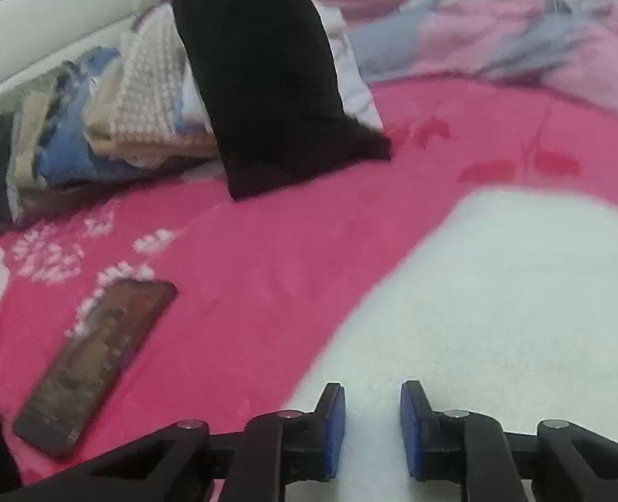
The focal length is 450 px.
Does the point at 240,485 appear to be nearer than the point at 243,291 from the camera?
Yes

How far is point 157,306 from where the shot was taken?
1.101ft

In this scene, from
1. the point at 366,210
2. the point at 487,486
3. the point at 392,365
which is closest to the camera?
the point at 487,486

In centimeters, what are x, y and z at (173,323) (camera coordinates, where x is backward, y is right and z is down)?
(-32.0, -9.9, 5.0)

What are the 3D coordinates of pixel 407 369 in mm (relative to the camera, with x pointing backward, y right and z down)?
(-150, 33, 40)

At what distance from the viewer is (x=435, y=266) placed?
19.8cm

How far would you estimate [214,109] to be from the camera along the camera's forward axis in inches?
17.98

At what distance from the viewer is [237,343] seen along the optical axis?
285 mm

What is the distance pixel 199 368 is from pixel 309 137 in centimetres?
26.4

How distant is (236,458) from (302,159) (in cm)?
39.5

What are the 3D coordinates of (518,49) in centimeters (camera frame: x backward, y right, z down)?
(-51.6, 26.3, -27.1)

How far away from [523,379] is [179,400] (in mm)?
202

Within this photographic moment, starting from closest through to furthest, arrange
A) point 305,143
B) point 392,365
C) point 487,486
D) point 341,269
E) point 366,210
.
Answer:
point 487,486 → point 392,365 → point 341,269 → point 366,210 → point 305,143

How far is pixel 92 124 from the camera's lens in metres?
0.505

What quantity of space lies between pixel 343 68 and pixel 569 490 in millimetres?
587

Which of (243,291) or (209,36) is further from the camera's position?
(209,36)

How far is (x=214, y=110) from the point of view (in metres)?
0.457

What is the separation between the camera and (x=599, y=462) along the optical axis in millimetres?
64

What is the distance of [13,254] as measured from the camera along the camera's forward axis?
51.9cm

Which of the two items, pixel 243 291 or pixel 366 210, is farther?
pixel 366 210

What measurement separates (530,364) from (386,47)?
23.77 inches

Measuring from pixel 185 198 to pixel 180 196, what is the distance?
0.46 inches

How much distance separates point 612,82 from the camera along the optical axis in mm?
406
